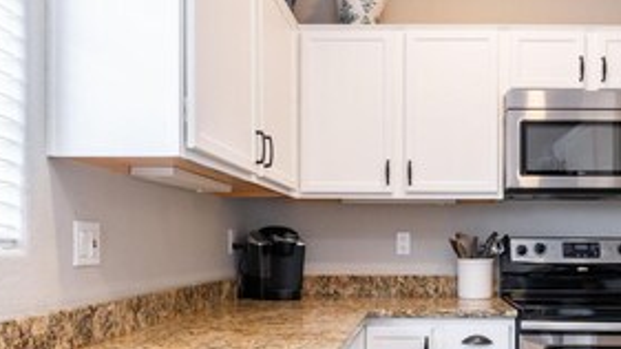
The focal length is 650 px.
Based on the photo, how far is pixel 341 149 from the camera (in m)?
2.83

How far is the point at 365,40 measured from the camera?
9.35ft

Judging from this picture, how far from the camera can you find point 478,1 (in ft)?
10.1

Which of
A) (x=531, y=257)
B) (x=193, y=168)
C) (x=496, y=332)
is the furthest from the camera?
(x=531, y=257)

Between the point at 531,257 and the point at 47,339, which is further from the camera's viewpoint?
the point at 531,257

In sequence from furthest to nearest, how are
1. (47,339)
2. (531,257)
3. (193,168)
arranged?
1. (531,257)
2. (193,168)
3. (47,339)

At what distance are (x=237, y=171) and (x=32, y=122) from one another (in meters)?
0.57

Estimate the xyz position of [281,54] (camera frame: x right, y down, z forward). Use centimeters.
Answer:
(-9, -45, 260)

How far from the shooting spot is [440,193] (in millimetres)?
2750

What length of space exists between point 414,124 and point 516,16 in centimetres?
79

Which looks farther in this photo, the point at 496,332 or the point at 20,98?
the point at 496,332

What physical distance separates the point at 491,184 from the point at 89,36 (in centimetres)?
167

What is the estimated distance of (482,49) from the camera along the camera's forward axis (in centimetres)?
275

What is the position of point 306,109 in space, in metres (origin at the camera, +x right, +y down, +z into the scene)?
(0.00, -0.27, 2.86)

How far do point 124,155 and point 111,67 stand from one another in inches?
8.1

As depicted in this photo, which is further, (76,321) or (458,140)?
(458,140)

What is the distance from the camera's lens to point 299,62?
9.43 feet

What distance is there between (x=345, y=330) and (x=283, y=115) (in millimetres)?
1003

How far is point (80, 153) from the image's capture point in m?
1.64

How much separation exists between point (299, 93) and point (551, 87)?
1.07 metres

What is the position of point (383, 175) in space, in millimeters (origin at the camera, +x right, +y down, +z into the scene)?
(327, 8, 2797)

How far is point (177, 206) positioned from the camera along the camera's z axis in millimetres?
2398

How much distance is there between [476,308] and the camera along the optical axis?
97.0 inches
